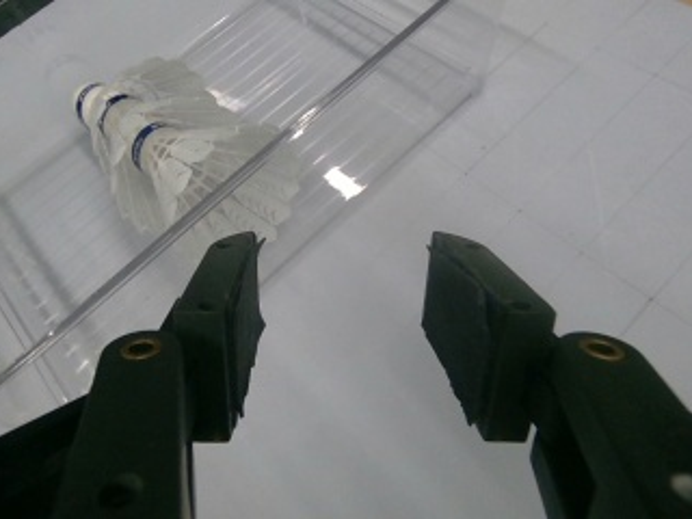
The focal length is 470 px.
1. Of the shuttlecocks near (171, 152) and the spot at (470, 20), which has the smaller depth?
the shuttlecocks near (171, 152)
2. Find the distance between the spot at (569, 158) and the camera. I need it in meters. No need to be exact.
0.22 m
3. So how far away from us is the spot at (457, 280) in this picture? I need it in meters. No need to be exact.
0.09 m
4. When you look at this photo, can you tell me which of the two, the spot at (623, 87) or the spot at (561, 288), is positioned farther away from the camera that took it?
the spot at (623, 87)
